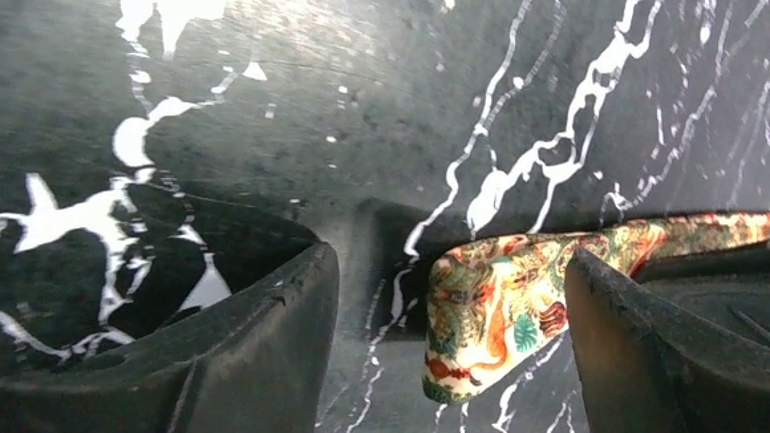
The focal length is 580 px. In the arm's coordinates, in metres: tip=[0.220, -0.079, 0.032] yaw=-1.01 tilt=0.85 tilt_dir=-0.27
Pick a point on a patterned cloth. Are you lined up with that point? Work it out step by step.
Patterned cloth: at (494, 302)
Spot straight below the gripper: (401, 230)
Gap right in the picture ≈ 0.017 m
Gap up in the picture ≈ -0.020 m
Picture right, in the arm's axes = (cos(yaw), sin(yaw)) = (cos(-1.01), sin(-1.01)) = (0.532, -0.847)
Picture up, in the arm's axes = (-sin(yaw), cos(yaw)) = (0.847, 0.532)
Move = gap right × picture right + gap up × picture up = 0.017 × (0.532, -0.847) + (-0.020) × (0.847, 0.532) = (-0.008, -0.025) m
New position = tip + move = (0.220, -0.079) + (-0.008, -0.025) = (0.212, -0.104) m
Distance to move = √((-0.008)² + (-0.025)²) = 0.026 m
Lined up (within 0.02 m)? 0.026 ≥ 0.02, so no
